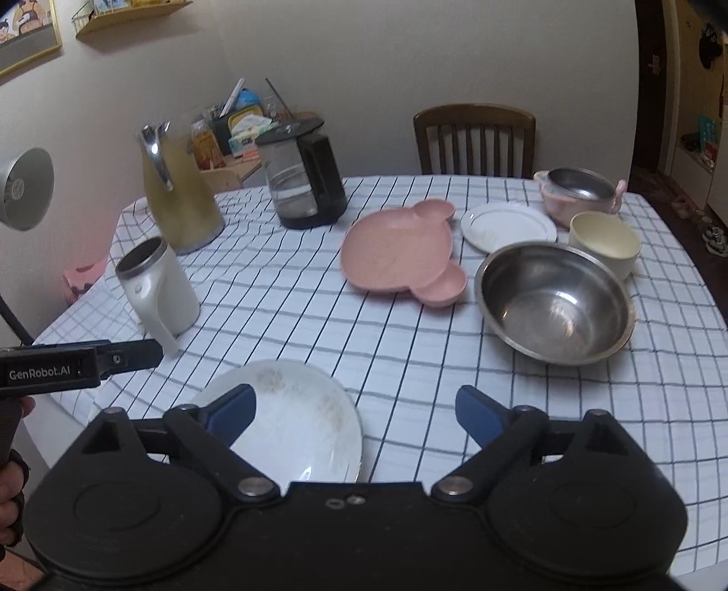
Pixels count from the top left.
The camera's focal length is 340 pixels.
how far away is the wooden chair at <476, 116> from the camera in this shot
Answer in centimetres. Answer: 104.6cm.
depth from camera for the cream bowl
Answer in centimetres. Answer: 40.9cm.
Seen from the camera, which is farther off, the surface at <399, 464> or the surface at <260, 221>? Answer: The surface at <260, 221>.
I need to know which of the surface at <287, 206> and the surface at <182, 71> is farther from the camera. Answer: The surface at <182, 71>.
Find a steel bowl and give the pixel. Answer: <554, 302>
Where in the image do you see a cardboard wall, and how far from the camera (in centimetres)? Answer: I don't see the cardboard wall anywhere in the frame.
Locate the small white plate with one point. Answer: <508, 224>
